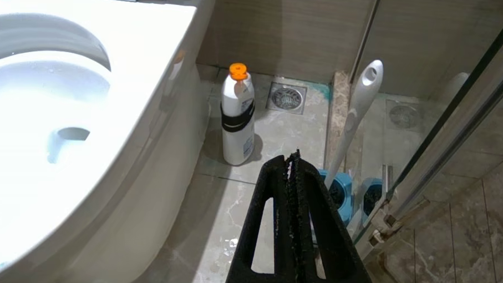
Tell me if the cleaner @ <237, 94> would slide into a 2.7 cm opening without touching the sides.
nope
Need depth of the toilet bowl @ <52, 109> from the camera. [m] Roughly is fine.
0.60 m
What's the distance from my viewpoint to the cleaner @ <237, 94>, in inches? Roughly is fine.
26 in
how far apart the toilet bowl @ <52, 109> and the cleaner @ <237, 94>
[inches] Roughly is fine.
12 in
